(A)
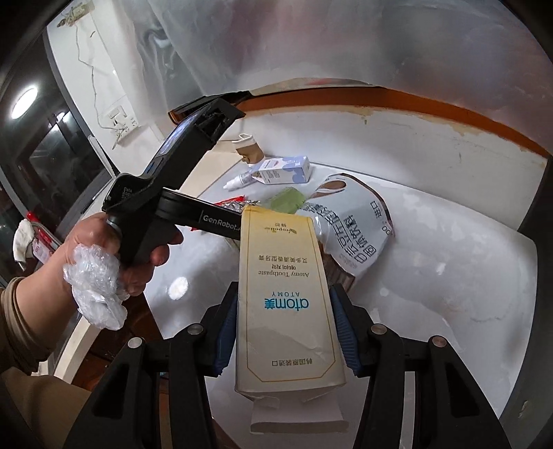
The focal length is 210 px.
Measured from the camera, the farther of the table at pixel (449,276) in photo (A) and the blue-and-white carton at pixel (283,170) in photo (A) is the blue-and-white carton.
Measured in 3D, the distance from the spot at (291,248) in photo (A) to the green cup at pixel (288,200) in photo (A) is thirteen centimetres.
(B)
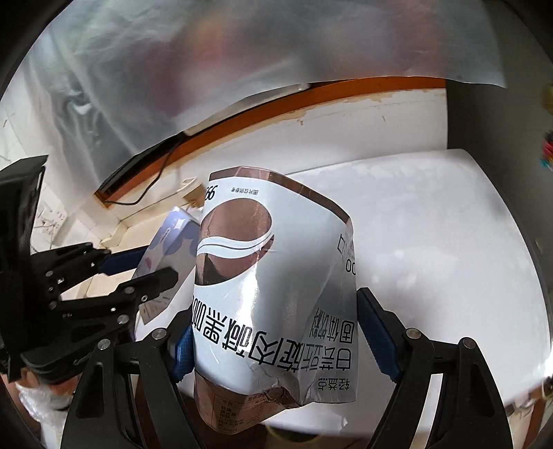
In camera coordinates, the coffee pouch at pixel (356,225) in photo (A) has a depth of seventeen centimetres.
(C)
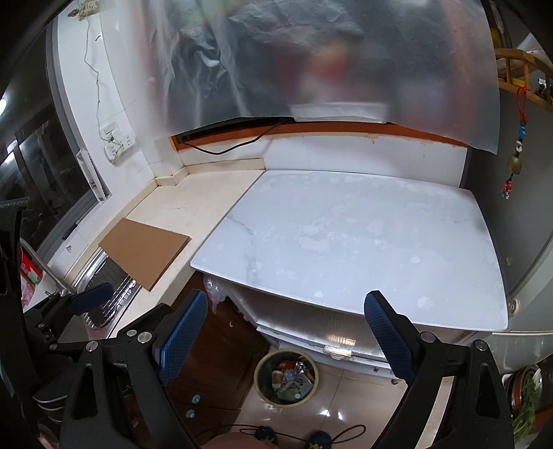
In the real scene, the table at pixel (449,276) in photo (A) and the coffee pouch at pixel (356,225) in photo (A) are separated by twelve centimetres, point to point.
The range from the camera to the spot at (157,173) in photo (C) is ninety centimetres.
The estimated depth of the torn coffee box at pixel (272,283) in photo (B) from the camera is eight centimetres.
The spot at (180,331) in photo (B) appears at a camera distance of eight centimetres.
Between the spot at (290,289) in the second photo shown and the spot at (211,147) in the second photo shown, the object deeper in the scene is the spot at (211,147) in the second photo shown.
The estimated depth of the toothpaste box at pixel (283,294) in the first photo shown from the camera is ten centimetres.
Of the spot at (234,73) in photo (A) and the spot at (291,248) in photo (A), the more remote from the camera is the spot at (234,73) in photo (A).
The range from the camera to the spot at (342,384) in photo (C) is eighty-five centimetres.
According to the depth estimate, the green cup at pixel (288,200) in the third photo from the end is twenty-three centimetres from the camera.
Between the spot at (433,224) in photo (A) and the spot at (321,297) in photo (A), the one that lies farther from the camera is the spot at (433,224) in photo (A).
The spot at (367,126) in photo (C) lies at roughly forty-six centimetres from the camera.
